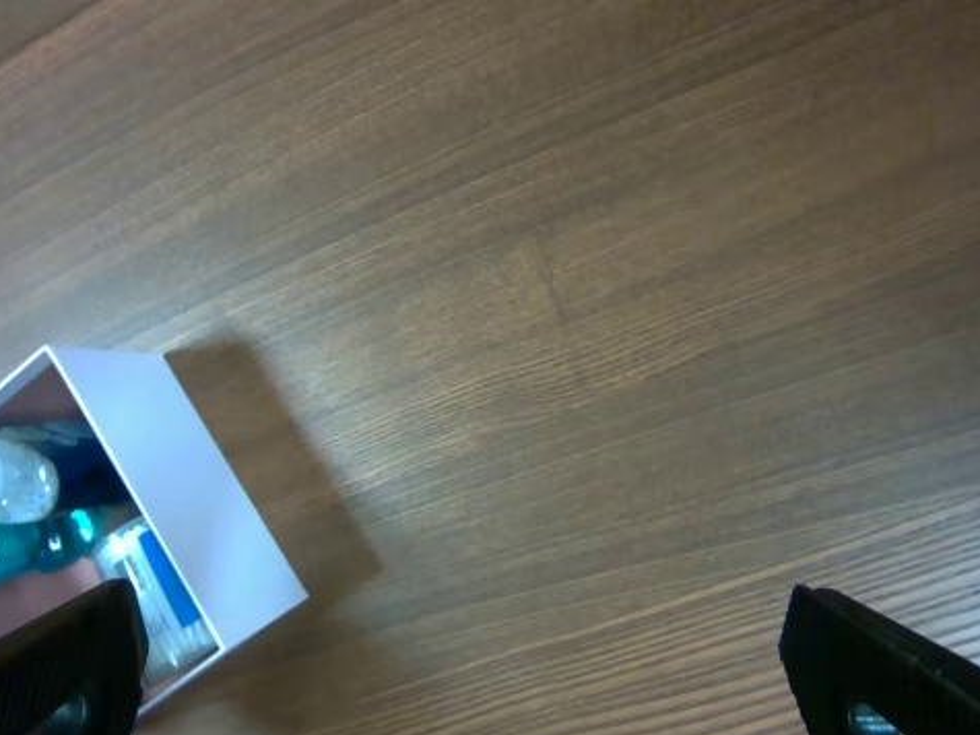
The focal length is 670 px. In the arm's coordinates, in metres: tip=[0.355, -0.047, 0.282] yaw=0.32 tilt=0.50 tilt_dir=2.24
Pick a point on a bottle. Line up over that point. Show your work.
Bottle: at (21, 473)
Spot straight below the gripper: (579, 450)
Error right in the image ~ -0.292 m
Error up in the image ~ -0.012 m
Image right, in the arm's axes = (cos(yaw), sin(yaw)) = (cos(0.32), sin(0.32)) = (0.949, 0.315)
Image up, in the arm's axes = (-sin(yaw), cos(yaw)) = (-0.315, 0.949)
Move = error right * image right + error up * image up = -0.292 * (0.949, 0.315) + (-0.012) * (-0.315, 0.949) = (-0.273, -0.103) m
Goal = tip + move = (0.355, -0.047) + (-0.273, -0.103) = (0.082, -0.150) m
Length of the move = sqrt((-0.273)**2 + (-0.103)**2) = 0.292 m
Lined up already (within 0.02 m)? 0.292 >= 0.02, so no
